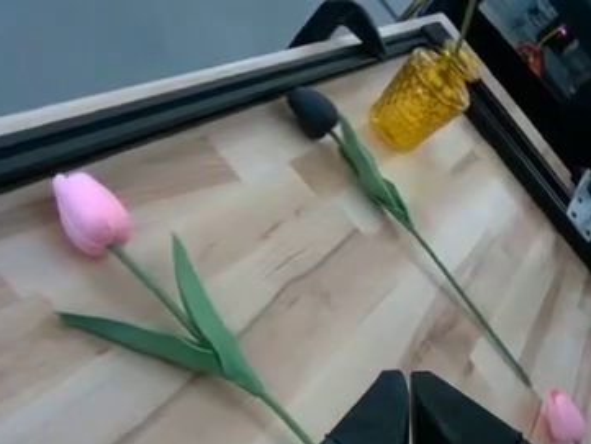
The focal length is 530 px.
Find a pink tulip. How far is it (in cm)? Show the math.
Pixel: (89, 213)
Opposite edges: (72, 172), (109, 247)
Size in the image = √((109 − 72)² + (247 − 172)²) = 84 px
Physical size ≈ 4.4 cm
Distance = focal length × physical size ÷ size in the image = 530 × 4.4 ÷ 84 = 27.8 cm
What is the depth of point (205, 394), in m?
0.290
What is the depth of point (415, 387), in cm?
9.7
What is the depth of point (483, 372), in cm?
45.6
